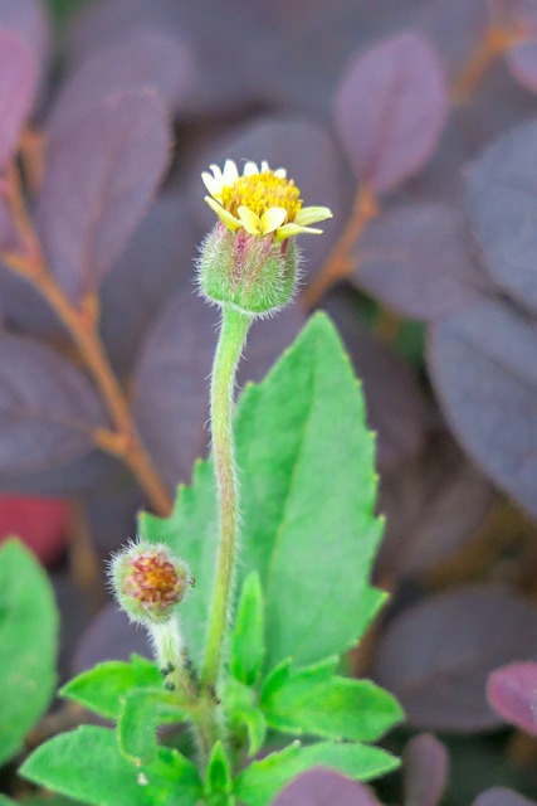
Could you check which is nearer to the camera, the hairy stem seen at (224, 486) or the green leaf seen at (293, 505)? The hairy stem.
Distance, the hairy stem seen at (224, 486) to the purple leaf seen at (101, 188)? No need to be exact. 5 cm.
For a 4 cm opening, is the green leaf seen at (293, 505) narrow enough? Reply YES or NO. YES.
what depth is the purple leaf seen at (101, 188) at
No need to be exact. 18 cm.
